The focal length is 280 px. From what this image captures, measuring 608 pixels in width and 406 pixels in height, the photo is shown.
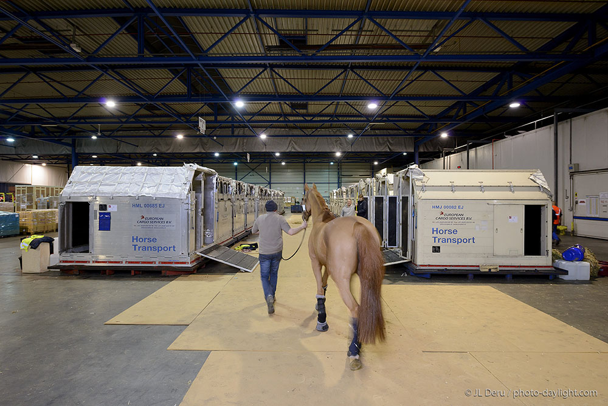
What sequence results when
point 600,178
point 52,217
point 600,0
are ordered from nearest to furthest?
point 600,0, point 600,178, point 52,217

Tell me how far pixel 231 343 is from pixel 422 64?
1180 cm

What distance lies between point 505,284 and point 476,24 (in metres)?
7.64

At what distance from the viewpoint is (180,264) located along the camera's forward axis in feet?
24.0

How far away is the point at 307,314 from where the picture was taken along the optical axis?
481cm

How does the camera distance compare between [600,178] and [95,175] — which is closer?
[95,175]

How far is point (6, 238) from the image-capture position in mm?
14180

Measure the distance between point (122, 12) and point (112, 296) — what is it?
7632 millimetres

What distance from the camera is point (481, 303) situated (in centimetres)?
529

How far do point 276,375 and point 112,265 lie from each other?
21.0 ft

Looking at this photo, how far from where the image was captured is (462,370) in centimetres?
317

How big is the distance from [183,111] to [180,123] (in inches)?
44.8

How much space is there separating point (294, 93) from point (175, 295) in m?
11.0

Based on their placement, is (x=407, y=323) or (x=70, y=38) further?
(x=70, y=38)

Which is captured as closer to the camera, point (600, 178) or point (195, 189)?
point (195, 189)

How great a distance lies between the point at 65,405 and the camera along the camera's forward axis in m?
2.64

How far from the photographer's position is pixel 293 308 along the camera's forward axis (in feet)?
16.7

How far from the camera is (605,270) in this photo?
7.26 metres

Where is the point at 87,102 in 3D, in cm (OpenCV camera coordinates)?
(-1004, -466, 1287)

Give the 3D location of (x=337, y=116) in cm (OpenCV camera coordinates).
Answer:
(204, -529, 1709)

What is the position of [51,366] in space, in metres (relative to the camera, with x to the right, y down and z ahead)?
(-2.98, 1.93, 3.28)

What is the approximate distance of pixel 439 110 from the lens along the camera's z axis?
661 inches

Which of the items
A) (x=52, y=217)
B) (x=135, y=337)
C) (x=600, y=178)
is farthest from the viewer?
(x=52, y=217)
